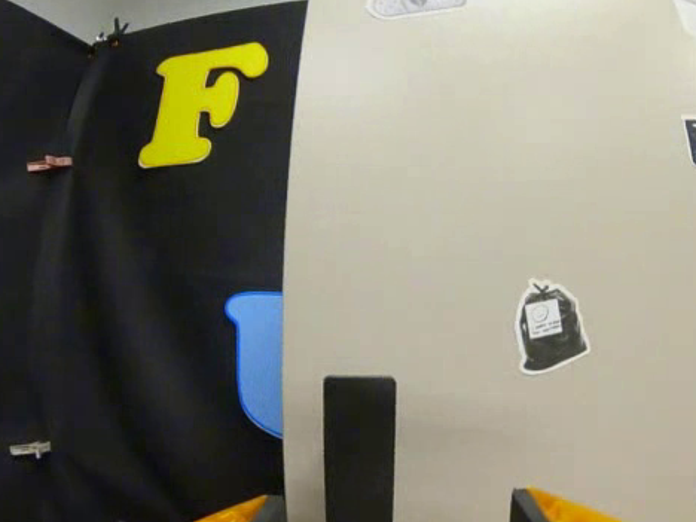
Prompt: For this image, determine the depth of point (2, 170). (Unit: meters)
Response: approx. 0.883 m

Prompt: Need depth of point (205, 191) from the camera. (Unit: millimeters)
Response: approx. 914 mm

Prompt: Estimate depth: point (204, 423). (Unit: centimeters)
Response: approx. 81.9 cm

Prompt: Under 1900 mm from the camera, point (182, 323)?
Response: yep

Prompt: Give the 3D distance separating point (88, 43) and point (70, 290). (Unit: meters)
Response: approx. 0.841 m

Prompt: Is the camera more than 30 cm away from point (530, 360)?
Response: nope

